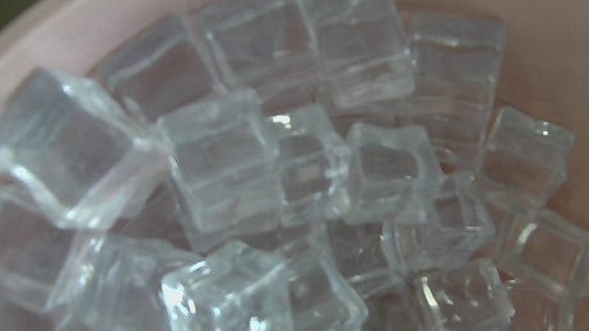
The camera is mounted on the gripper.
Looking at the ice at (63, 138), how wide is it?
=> 3 cm
